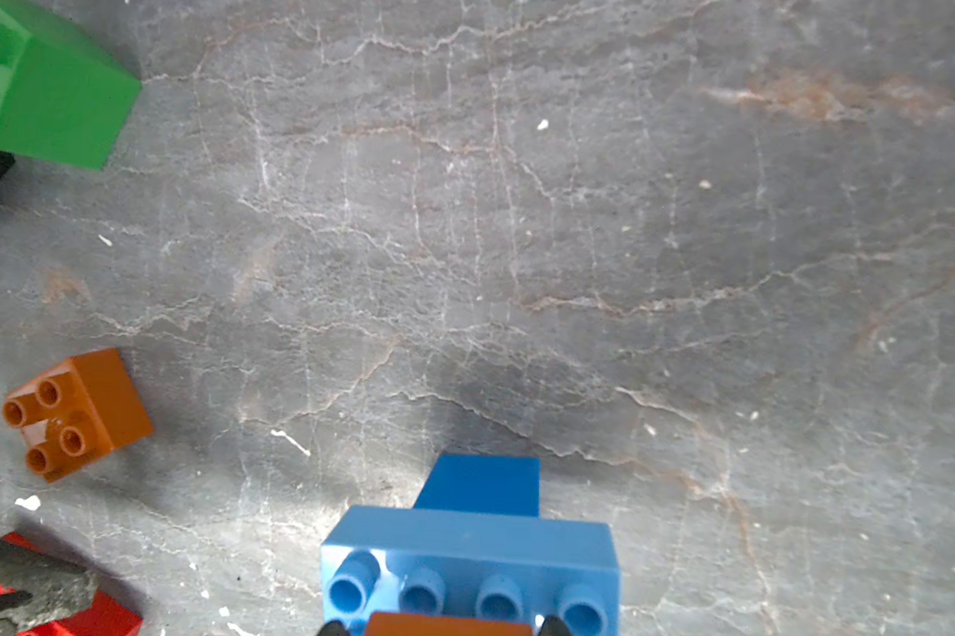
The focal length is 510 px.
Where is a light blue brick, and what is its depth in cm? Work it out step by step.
Pixel: (542, 562)
Edge pixels: (322, 583), (619, 611)
Apparent size = √((619 − 322)² + (611 − 583)²) = 298 px
Physical size ≈ 6.1 cm
Depth = focal length × physical size ÷ apparent size = 510 × 6.1 ÷ 298 = 10.4 cm
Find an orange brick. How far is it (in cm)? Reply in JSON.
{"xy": [78, 416], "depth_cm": 16.8}
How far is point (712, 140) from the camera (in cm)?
13.8
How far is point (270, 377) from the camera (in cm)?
17.4
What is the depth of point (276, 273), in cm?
16.8
